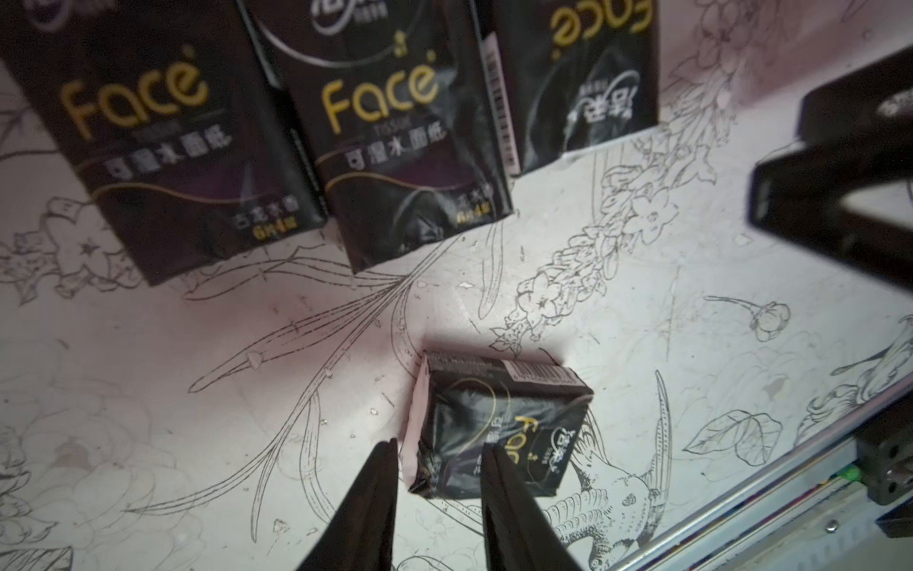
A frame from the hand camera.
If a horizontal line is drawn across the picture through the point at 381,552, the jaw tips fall above it.
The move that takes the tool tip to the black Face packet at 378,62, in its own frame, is 0.01 meters to the left, 0.10 meters up and 0.02 meters forward.
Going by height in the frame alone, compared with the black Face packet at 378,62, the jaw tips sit lower.
